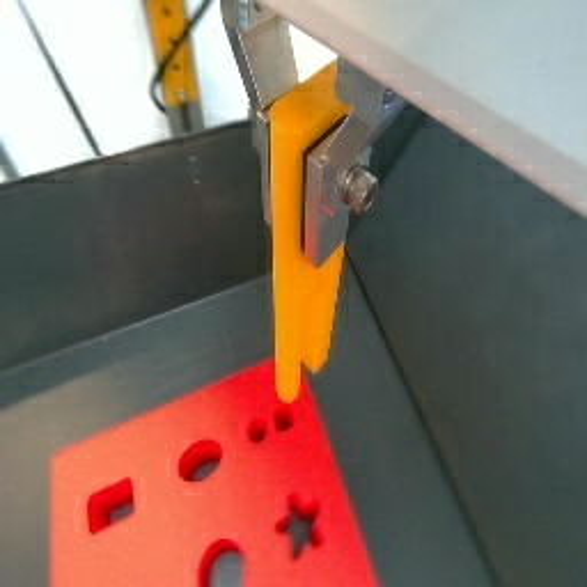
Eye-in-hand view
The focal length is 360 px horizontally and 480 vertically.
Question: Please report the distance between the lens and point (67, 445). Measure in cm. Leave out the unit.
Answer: 35.7

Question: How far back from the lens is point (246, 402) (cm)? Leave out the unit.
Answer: 33.2

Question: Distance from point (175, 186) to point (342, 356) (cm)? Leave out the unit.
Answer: 23.0

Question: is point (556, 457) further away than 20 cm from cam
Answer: Yes

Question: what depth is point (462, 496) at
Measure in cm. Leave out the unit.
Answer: 34.0

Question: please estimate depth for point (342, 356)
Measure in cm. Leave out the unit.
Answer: 41.2

